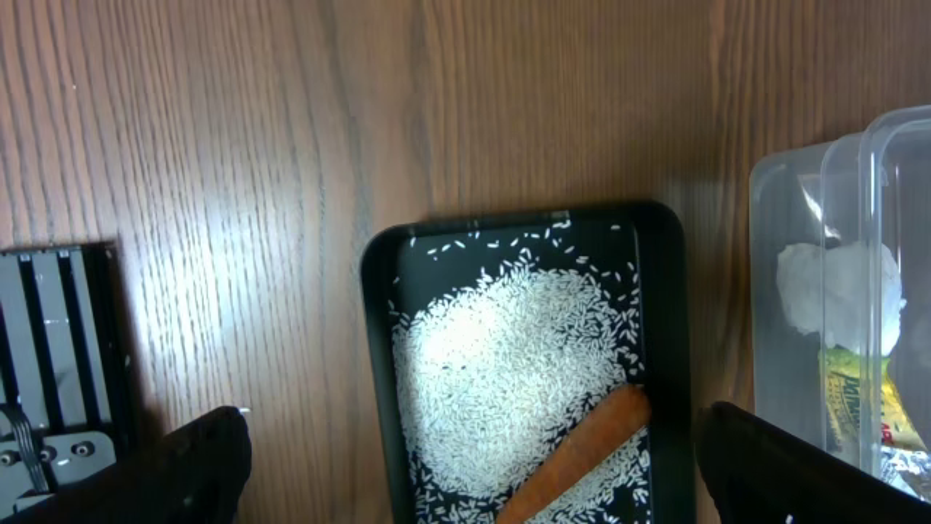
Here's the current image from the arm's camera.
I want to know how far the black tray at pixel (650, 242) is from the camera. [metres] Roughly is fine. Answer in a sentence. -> It's about 0.30 m away.
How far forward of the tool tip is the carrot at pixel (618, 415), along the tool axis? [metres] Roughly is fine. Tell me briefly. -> Approximately 0.16 m.
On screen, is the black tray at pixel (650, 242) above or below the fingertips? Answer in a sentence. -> The black tray at pixel (650, 242) appears above the fingertips in the image.
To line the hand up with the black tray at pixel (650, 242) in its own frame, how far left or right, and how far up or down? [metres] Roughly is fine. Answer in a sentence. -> It's 0.12 m to the right and 0.05 m down.
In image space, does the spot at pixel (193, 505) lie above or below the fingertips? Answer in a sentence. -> In the image, the spot at pixel (193, 505) is below the fingertips.
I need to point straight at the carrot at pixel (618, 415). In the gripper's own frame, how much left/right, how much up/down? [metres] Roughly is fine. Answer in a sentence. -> In gripper coordinates, pointing the fingers straight at the carrot at pixel (618, 415) calls for a shift of 0.10 m to the right and 0.15 m down.
